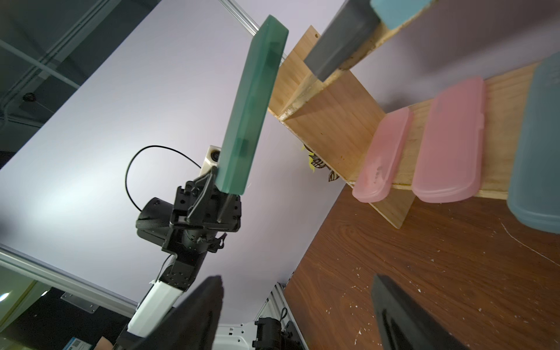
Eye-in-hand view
| the pink case at (446, 180) or the green case at (255, 88) nearer camera | the green case |
